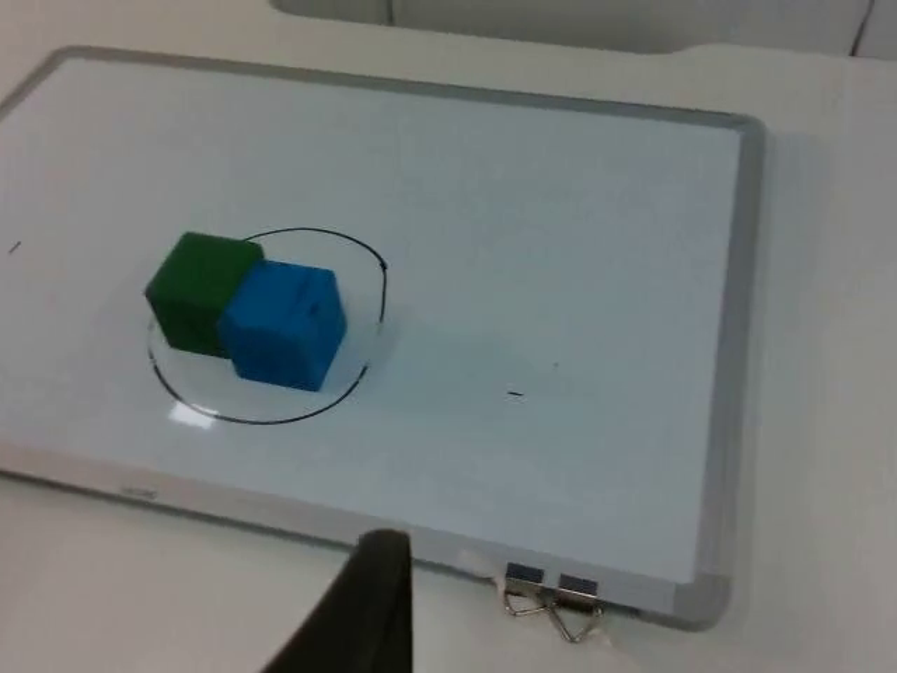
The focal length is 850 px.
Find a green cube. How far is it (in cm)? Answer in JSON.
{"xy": [201, 274], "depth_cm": 48.0}
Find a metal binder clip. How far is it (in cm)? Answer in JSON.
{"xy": [575, 595], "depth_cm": 39.6}
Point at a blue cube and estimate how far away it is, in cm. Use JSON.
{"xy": [282, 325], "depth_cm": 45.0}
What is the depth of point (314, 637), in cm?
8.8
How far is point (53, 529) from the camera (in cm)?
44.3
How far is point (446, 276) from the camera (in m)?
0.54
